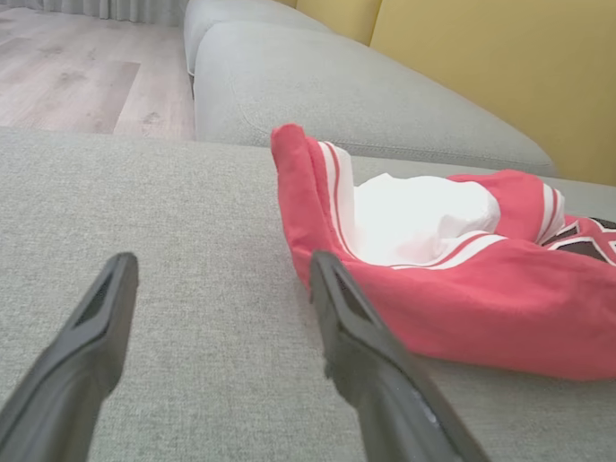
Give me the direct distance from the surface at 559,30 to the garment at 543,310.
86.0 cm
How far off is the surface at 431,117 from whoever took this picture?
77.2 cm
